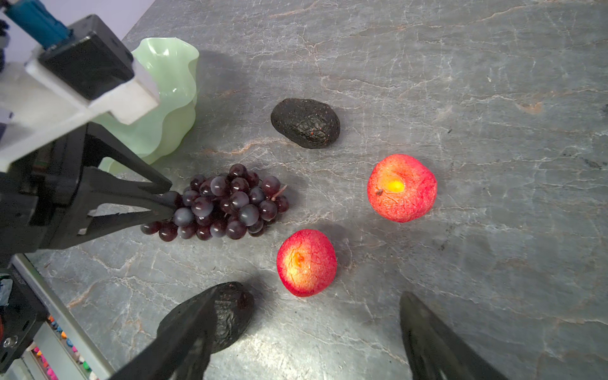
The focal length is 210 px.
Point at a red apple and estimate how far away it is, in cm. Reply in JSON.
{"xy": [402, 184], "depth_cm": 17.2}
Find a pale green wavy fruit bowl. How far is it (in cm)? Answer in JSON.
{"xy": [167, 57], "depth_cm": 34.2}
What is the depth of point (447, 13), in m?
0.283
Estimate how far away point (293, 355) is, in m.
0.188
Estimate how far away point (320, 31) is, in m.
0.337
